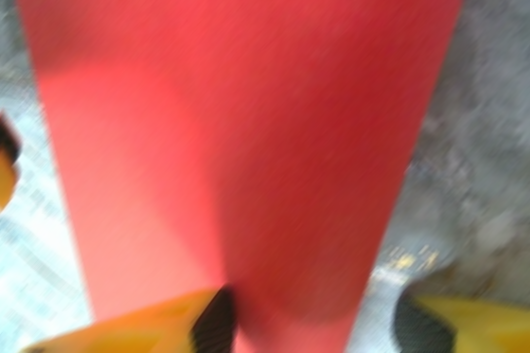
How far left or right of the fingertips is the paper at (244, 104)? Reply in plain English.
To line the gripper up with the paper at (244, 104), it needs to move 1.4 centimetres to the left.
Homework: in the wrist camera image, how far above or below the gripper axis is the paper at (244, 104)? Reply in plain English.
The vertical component of the paper at (244, 104)'s offset from the gripper axis, in the wrist image, is 4.7 centimetres up.
